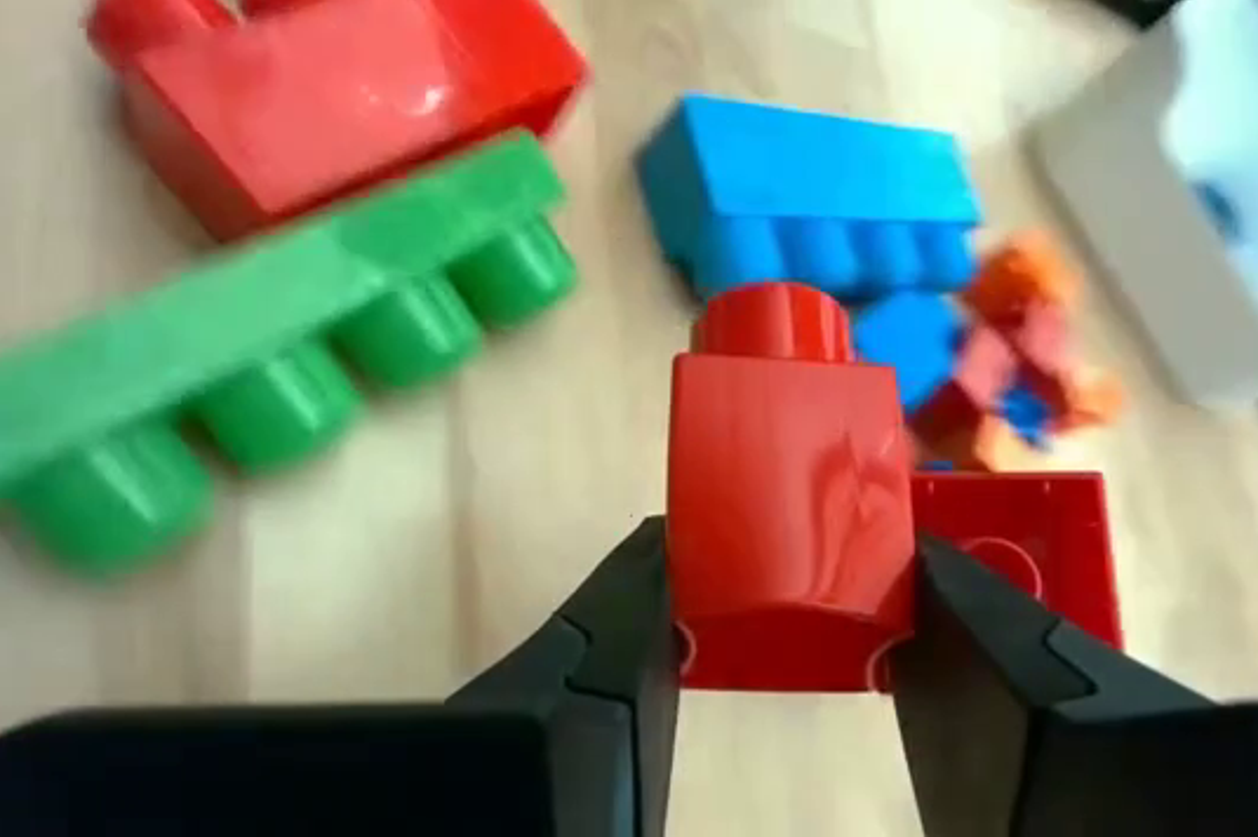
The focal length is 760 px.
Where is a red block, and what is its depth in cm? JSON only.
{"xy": [292, 104], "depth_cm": 15.9}
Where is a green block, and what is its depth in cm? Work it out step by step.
Pixel: (365, 295)
Edges: (222, 255), (307, 454)
Span in pixels = sqrt((307 - 222)^2 + (454 - 255)^2) = 216 px
Real span: about 4.1 cm
Depth = focal length * real span / span in pixels = 760 * 4.1 / 216 = 14.4 cm
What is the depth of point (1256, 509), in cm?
41.8
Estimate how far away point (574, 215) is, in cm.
23.0
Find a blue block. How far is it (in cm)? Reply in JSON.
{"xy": [819, 201], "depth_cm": 24.0}
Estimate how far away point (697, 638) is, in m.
0.08
